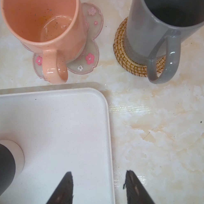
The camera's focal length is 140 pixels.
- Does pointing the jaws straight at the pink flower coaster at (90, 52) require an upward or a downward shift in the gripper camera image? Reply in plain English.
- In this camera frame, the fingers aim at the pink flower coaster at (90, 52) once they move up.
- left/right distance from the fingertips to the rattan coaster at (122, 46)
Report lengths in mm. Reply in plain English.
- Laterally, the rattan coaster at (122, 46) lies away from the gripper tips by 44mm right.
- Robot, how far are your fingertips from the peach cup at (42, 20) (mm)? Reply in plain English.
- The distance separating the peach cup at (42, 20) from the fingertips is 238mm.
